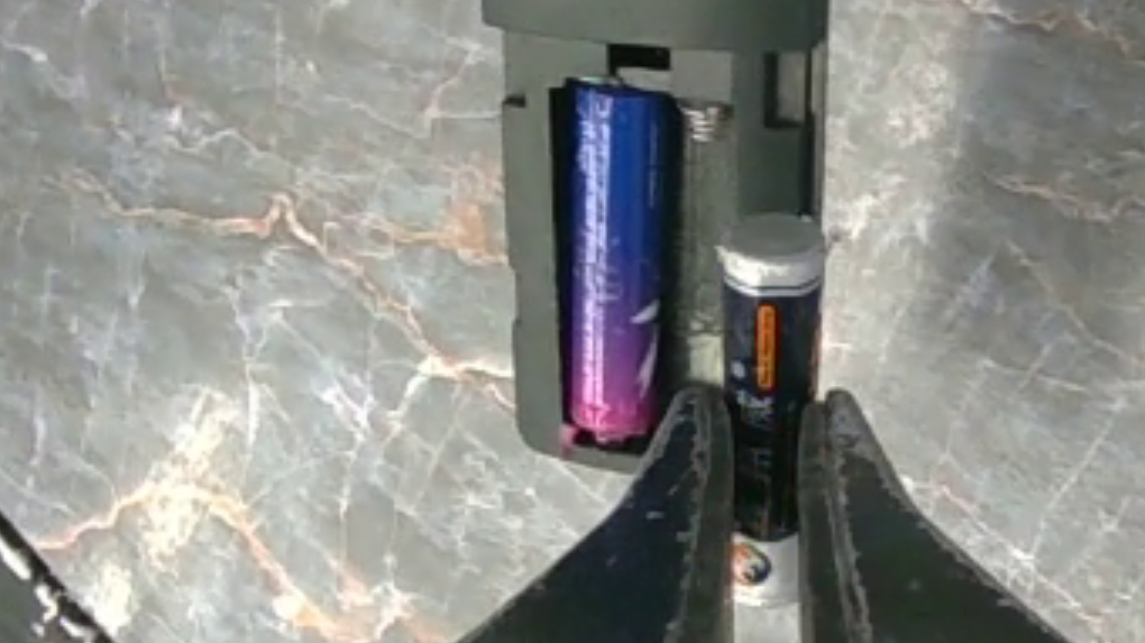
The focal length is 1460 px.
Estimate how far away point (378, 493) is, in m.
0.290
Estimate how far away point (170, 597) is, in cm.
31.6
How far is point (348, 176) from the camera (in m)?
0.288
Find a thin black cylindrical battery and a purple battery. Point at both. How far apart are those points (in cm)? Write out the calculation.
Thin black cylindrical battery: at (769, 257), depth ≈ 14.2 cm
Purple battery: at (621, 122), depth ≈ 16.1 cm
Difference across the image ≈ 2.2 cm
Depth difference = 16.1 - 14.2 = 1.9 cm
Straight-line distance = √(difference across the image² + depth difference²) = √(2.2² + 1.9²) = 2.9 cm
